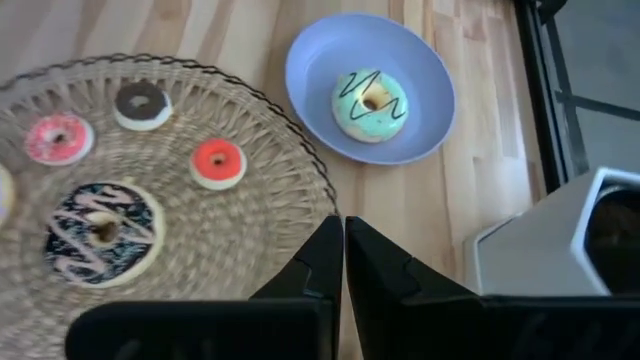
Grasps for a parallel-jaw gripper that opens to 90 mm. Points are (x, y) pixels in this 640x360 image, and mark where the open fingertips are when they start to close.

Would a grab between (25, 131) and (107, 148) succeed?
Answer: Yes

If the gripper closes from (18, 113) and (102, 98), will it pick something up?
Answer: No

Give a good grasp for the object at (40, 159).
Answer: [[28, 172], [102, 120]]

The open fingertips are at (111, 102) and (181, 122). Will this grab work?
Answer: Yes

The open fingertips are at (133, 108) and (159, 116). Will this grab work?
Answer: No

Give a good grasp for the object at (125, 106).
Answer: [[106, 127], [181, 100]]

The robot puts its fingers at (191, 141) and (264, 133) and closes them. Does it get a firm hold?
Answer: No

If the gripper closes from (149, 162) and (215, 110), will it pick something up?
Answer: No

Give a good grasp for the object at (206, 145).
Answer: [[180, 175], [257, 163]]

